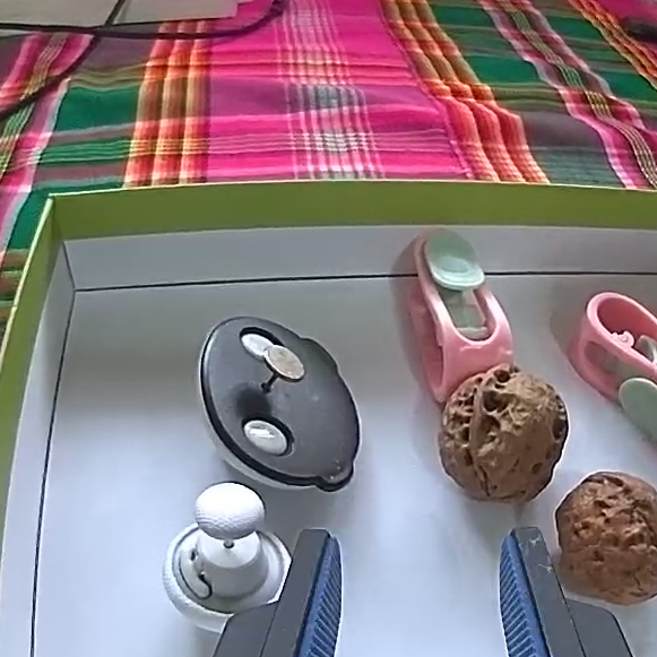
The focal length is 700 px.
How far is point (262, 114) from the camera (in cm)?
26.6
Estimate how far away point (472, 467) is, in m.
0.153
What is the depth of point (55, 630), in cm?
12.6
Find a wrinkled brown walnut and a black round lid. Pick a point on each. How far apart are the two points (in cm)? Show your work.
Wrinkled brown walnut: pixel (503, 433), depth: about 14.8 cm
Black round lid: pixel (295, 433), depth: about 15.1 cm
Offset across the image: about 4.5 cm
Depth offset = 15.1 - 14.8 = 0.3 cm
Distance = sqrt(offset across the image^2 + depth offset^2) = sqrt(4.5^2 + 0.3^2) = 4.5 cm
